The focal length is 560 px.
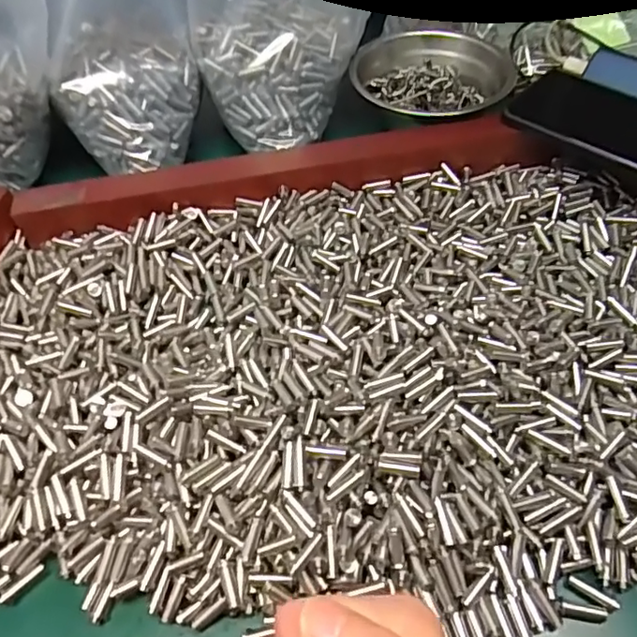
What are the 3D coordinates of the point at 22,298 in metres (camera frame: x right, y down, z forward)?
(-0.190, -0.013, 0.356)

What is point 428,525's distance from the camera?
24.4 cm

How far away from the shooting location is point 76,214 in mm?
381

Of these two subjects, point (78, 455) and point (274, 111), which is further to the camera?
point (274, 111)

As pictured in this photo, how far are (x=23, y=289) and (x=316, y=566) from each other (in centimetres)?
26.3

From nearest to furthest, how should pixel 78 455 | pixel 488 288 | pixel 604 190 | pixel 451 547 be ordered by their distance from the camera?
pixel 451 547 → pixel 78 455 → pixel 488 288 → pixel 604 190

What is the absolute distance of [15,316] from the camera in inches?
13.89

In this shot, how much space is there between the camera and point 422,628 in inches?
6.33

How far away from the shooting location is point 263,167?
1.337 ft

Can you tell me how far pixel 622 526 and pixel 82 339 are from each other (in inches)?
11.65

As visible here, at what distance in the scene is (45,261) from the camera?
14.60 inches

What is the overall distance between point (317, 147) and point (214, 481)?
0.854ft

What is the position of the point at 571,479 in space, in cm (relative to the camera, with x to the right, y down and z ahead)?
(12.3, 7.8, 26.9)

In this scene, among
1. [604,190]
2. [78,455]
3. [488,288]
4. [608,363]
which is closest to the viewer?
[78,455]

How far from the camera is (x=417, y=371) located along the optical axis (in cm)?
28.2

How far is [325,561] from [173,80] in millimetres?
340

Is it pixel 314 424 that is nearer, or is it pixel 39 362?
pixel 314 424

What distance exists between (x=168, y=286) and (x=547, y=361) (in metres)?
0.230

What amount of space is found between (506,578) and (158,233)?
0.288 metres

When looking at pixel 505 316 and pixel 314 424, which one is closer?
pixel 314 424

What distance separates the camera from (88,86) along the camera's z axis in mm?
389

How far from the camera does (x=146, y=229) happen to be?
0.375 m

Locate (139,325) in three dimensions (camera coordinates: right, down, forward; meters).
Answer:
(-0.109, 0.004, 0.337)
